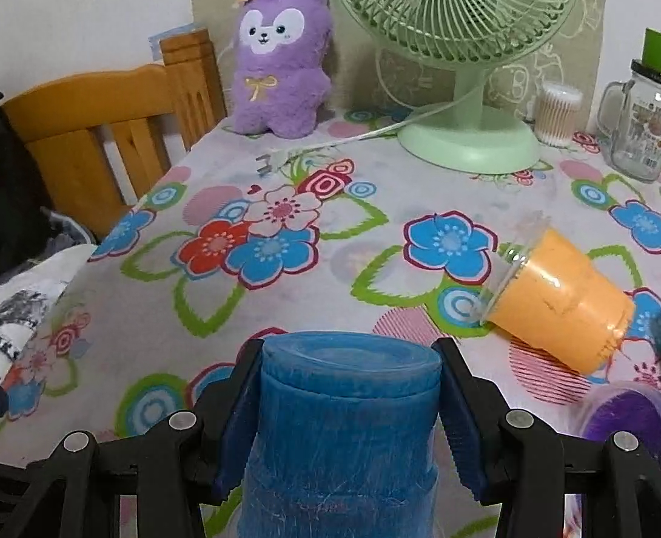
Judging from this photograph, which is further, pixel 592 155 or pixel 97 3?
pixel 97 3

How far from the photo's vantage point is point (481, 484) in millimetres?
63

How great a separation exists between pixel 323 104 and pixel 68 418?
0.499 metres

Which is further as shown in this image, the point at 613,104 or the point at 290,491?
the point at 613,104

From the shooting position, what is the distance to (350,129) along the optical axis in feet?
1.492

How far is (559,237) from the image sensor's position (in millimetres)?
178

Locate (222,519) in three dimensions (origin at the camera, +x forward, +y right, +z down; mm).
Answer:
(149, -55, 124)

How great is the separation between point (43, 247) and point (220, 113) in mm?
574

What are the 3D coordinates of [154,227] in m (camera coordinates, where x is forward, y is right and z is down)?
(0.333, -0.171, -0.039)

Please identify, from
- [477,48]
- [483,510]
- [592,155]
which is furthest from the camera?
[592,155]

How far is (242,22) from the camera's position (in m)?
0.395

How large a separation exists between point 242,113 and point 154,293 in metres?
0.278

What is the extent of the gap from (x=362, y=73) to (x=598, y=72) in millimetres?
351

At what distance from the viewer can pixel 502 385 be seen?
0.188 meters

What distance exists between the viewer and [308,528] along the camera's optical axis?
0.262 feet

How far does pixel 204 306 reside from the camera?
0.254m

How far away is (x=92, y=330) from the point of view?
0.243 meters

